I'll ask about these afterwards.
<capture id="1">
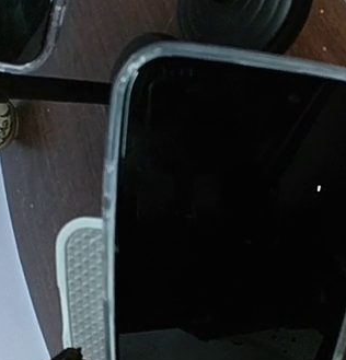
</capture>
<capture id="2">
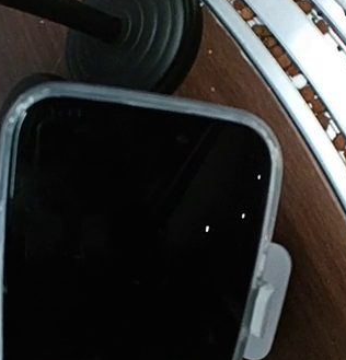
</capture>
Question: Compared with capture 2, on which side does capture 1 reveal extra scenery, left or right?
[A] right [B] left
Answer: B

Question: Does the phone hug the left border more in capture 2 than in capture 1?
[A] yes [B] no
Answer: A

